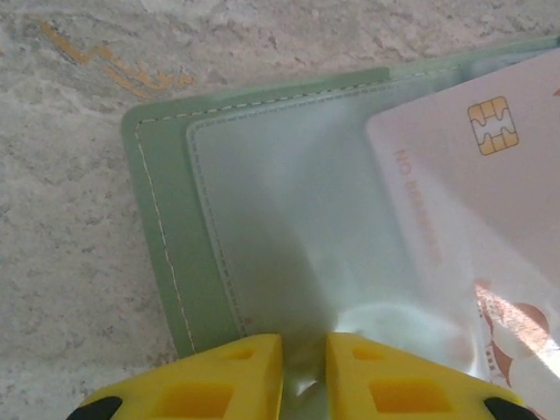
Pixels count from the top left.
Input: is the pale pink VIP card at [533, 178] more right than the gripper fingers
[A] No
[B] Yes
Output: B
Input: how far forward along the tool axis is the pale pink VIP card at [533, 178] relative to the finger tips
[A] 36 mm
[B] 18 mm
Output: B
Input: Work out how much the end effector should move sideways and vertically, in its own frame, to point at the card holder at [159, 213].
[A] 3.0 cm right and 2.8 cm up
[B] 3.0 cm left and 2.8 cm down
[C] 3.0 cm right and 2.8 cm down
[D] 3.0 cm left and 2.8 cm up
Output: D
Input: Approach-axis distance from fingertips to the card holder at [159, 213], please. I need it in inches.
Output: 0.5 in
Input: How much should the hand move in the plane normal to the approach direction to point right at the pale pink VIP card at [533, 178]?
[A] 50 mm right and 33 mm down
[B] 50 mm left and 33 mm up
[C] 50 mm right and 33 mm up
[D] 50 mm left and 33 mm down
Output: C
